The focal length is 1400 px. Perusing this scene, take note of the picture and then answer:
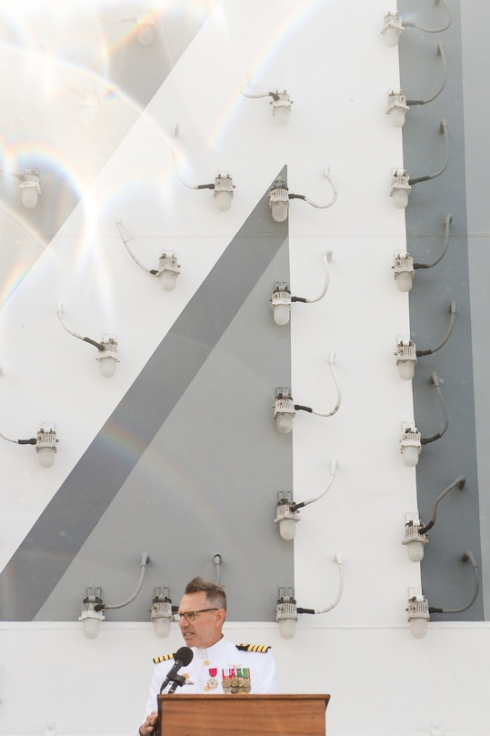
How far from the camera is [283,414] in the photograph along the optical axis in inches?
226

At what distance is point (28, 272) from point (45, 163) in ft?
1.72

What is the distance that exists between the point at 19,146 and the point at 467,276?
6.70 ft

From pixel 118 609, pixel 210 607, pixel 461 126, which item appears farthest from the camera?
pixel 461 126

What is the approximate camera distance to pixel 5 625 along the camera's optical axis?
541 cm

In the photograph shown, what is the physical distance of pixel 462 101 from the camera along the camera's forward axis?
646 centimetres

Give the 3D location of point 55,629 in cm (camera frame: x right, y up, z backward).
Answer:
(-74, -102, -541)

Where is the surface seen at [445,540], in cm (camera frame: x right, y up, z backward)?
(81, -70, -565)

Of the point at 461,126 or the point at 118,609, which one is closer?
the point at 118,609

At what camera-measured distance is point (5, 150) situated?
6221mm

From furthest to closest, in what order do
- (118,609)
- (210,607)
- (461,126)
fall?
(461,126)
(118,609)
(210,607)

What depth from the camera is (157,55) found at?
6.44m

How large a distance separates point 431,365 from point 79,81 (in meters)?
2.03

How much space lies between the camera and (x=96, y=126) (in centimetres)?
628

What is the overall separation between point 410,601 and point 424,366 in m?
1.07

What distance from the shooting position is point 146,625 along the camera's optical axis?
5.44 metres

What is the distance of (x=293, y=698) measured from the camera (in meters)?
3.34

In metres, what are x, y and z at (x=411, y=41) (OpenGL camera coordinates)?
(0.77, 1.50, -6.58)

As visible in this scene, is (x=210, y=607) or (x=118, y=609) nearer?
(x=210, y=607)

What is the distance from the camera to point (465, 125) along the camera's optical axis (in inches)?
253

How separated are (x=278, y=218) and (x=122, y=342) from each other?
88 cm

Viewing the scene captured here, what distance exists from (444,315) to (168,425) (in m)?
1.28
